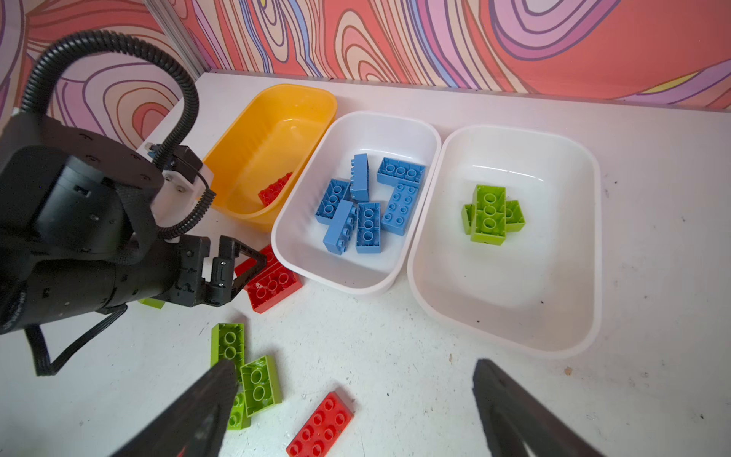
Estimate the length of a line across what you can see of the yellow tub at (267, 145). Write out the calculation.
Physical span: about 23.9 cm
Opposite edges: (227, 213), (299, 85)
Span in pixels = sqrt((299 - 227)^2 + (213 - 85)^2) = 147 px
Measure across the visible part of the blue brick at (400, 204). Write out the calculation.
Physical span: about 6.7 cm
Opposite edges: (391, 232), (407, 185)
Span in pixels = sqrt((407 - 391)^2 + (232 - 185)^2) = 50 px
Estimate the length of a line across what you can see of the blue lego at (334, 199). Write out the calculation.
Physical span: about 7.1 cm
Opposite edges: (324, 223), (343, 180)
Span in pixels = sqrt((343 - 324)^2 + (223 - 180)^2) = 47 px
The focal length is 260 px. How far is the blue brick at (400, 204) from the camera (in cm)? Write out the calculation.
Distance from the camera = focal length * physical span / span in pixels = 260 * 6.7 / 50 = 34.8 cm
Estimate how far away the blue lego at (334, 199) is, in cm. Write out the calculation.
Distance from the camera = focal length * physical span / span in pixels = 260 * 7.1 / 47 = 39.3 cm
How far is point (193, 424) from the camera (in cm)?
7.1
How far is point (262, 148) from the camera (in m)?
0.477
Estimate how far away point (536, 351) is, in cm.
21.1
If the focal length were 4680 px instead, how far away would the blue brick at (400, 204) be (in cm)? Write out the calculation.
Distance from the camera = focal length * physical span / span in pixels = 4680 * 6.7 / 50 = 627.1 cm
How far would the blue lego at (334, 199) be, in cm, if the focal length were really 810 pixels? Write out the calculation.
Distance from the camera = focal length * physical span / span in pixels = 810 * 7.1 / 47 = 122.4 cm
